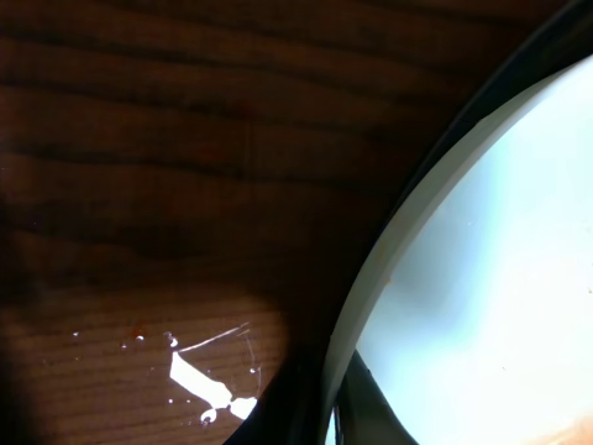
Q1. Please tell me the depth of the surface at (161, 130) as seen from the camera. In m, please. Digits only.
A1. 0.096

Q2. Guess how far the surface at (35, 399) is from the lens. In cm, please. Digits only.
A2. 10.2

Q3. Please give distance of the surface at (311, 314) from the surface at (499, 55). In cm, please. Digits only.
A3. 9.4

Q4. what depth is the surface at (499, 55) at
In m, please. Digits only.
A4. 0.113

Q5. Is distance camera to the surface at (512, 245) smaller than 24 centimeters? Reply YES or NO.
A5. YES.

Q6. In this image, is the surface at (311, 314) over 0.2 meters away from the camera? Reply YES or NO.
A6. NO.

